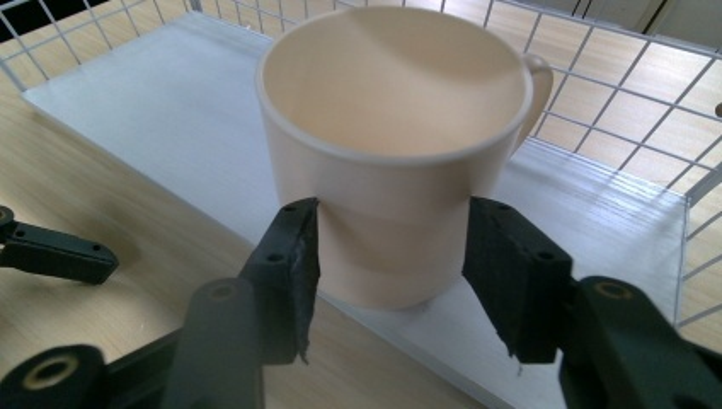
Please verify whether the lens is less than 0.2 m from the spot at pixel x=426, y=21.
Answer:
yes
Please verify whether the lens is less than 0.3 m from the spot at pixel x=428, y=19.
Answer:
yes
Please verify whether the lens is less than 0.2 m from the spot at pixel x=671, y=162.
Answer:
no
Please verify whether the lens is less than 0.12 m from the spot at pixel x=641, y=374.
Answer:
yes
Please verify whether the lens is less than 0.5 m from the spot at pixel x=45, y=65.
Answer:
yes
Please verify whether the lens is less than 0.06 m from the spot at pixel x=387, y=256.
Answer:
no
